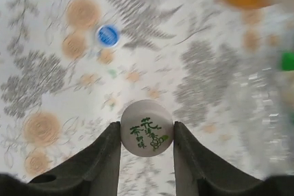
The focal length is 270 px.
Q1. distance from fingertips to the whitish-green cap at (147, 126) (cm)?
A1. 0.7 cm.

